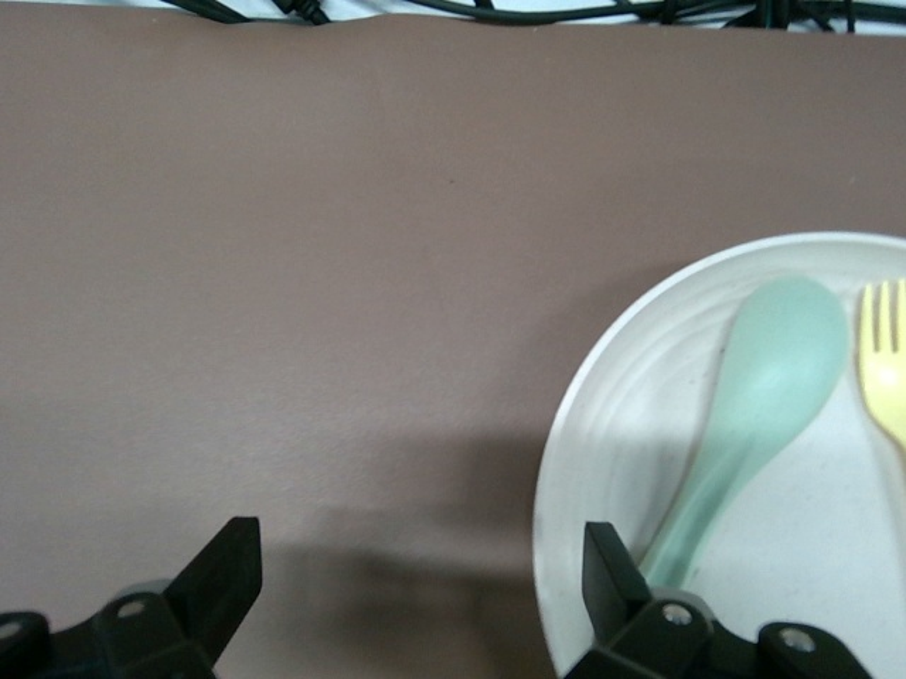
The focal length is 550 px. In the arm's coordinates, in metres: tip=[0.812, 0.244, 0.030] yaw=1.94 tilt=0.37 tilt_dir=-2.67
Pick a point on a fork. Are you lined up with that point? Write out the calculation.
Fork: pixel (882, 331)
Going straight down, the gripper lands at: (431, 545)
Gap right in the picture ≈ 0.161 m
Gap up in the picture ≈ 0.070 m
Picture right, in the arm's axes = (cos(yaw), sin(yaw)) = (cos(1.94), sin(1.94)) = (-0.361, 0.933)
Picture up, in the arm's axes = (-sin(yaw), cos(yaw)) = (-0.933, -0.361)
Move = gap right × picture right + gap up × picture up = 0.161 × (-0.361, 0.933) + 0.070 × (-0.933, -0.361) = (-0.123, 0.125) m
Goal = tip + move = (0.812, 0.244) + (-0.123, 0.125) = (0.689, 0.369) m
Distance to move = √((-0.123)² + 0.125²) = 0.175 m
Lined up (within 0.02 m)? 0.175 ≥ 0.02, so no
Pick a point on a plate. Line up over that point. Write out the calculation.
Plate: pixel (807, 548)
Going straight down, the gripper lands at: (431, 545)
Gap right in the picture ≈ 0.127 m
Gap up in the picture ≈ -0.003 m
Picture right, in the arm's axes = (cos(yaw), sin(yaw)) = (cos(1.94), sin(1.94)) = (-0.361, 0.933)
Picture up, in the arm's axes = (-sin(yaw), cos(yaw)) = (-0.933, -0.361)
Move = gap right × picture right + gap up × picture up = 0.127 × (-0.361, 0.933) + (-0.003) × (-0.933, -0.361) = (-0.043, 0.120) m
Goal = tip + move = (0.812, 0.244) + (-0.043, 0.120) = (0.769, 0.364) m
Distance to move = √((-0.043)² + 0.120²) = 0.127 m
Lined up to begin with (within 0.02 m)? 0.127 ≥ 0.02, so no
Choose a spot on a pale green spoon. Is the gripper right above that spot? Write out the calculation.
Pale green spoon: pixel (787, 345)
Going straight down, the gripper lands at: (431, 545)
Gap right in the picture ≈ 0.120 m
Gap up in the picture ≈ 0.062 m
Picture right, in the arm's axes = (cos(yaw), sin(yaw)) = (cos(1.94), sin(1.94)) = (-0.361, 0.933)
Picture up, in the arm's axes = (-sin(yaw), cos(yaw)) = (-0.933, -0.361)
Move = gap right × picture right + gap up × picture up = 0.120 × (-0.361, 0.933) + 0.062 × (-0.933, -0.361) = (-0.101, 0.090) m
Goal = tip + move = (0.812, 0.244) + (-0.101, 0.090) = (0.711, 0.334) m
Distance to move = √((-0.101)² + 0.090²) = 0.135 m
Lined up (within 0.02 m)? 0.135 ≥ 0.02, so no
